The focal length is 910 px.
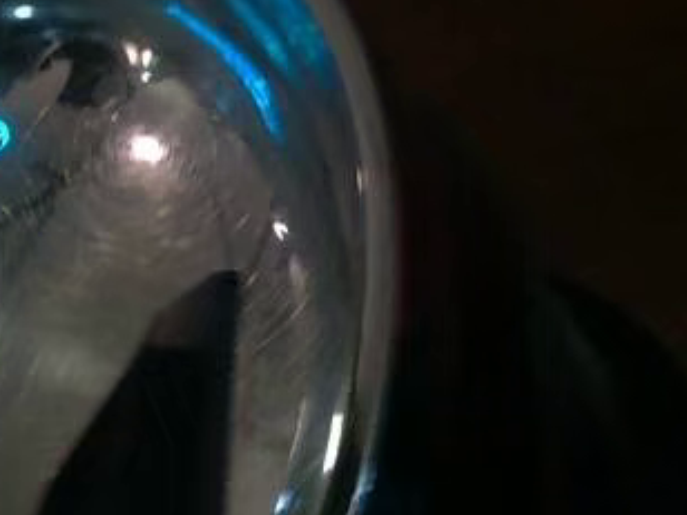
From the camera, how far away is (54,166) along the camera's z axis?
16.5 cm

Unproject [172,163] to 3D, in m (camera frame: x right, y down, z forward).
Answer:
(-0.029, -0.016, 0.153)

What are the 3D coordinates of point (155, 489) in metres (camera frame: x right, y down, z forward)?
(-0.015, 0.019, 0.074)

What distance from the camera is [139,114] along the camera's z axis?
0.519ft

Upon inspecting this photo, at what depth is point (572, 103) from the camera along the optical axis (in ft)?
0.525

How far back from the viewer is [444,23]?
7.09 inches

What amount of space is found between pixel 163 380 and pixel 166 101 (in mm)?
82

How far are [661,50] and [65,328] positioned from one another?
0.112 metres

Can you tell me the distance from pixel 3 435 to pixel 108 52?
0.069 m

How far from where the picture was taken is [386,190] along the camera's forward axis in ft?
0.324

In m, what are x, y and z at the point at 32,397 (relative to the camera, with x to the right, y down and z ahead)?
(-0.053, 0.024, 0.154)

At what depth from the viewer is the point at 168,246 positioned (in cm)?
14.9

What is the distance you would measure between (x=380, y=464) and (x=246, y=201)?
0.219 ft

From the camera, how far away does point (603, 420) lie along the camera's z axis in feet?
0.297

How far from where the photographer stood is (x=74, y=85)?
0.538 ft

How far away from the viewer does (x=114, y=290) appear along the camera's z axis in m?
0.152

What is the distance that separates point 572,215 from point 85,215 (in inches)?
3.30
